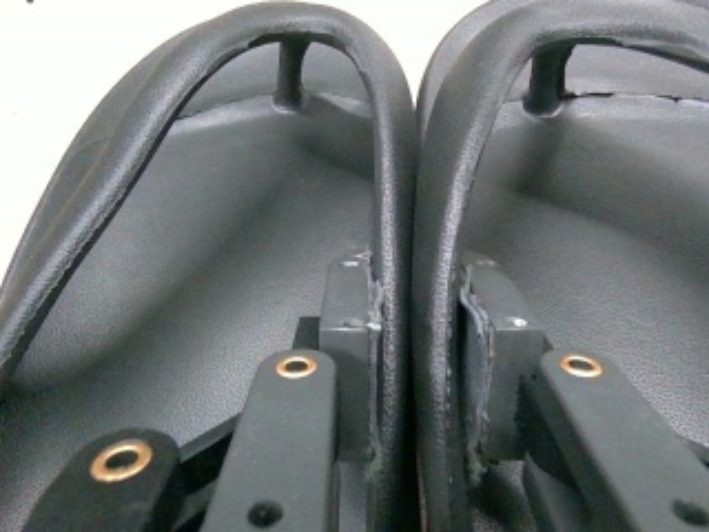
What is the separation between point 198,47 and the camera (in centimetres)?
15.1

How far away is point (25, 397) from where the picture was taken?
13.9 centimetres

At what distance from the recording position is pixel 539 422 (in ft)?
0.225

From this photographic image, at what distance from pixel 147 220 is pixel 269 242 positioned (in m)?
0.047

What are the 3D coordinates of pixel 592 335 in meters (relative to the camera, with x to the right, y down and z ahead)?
(0.060, 0.018, 0.119)

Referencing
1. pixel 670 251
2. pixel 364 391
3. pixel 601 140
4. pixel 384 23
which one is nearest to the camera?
pixel 364 391

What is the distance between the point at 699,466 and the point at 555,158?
0.431ft

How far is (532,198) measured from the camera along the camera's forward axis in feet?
0.522

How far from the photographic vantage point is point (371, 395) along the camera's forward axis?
78mm

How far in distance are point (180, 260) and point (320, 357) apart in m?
0.108

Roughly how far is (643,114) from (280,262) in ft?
0.455

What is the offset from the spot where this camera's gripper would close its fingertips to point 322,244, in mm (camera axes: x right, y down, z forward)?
(-23, -13, 46)

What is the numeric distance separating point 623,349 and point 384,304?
0.068 meters

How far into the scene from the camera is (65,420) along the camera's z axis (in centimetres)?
13.1

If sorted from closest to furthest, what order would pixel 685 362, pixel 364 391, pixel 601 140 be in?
pixel 364 391 < pixel 685 362 < pixel 601 140

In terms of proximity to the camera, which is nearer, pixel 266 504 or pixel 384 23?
pixel 266 504

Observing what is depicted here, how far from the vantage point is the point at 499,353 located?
76mm

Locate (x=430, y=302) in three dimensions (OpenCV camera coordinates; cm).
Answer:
(1.4, 0.7, 8.7)

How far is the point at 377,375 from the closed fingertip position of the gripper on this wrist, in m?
0.036

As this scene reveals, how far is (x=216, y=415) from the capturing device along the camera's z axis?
0.391 ft

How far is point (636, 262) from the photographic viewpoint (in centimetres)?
13.9

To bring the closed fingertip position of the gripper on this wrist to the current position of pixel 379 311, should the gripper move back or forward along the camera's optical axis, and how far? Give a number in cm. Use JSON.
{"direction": "back", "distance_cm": 2.6}

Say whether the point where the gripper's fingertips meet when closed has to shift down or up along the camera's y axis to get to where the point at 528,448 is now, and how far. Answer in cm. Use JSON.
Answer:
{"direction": "down", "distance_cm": 2.2}

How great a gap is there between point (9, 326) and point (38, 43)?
0.773 ft

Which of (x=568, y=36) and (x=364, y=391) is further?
(x=568, y=36)

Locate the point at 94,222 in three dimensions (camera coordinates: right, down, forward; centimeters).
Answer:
(-6.5, -1.1, 12.2)

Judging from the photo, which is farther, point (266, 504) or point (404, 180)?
point (404, 180)
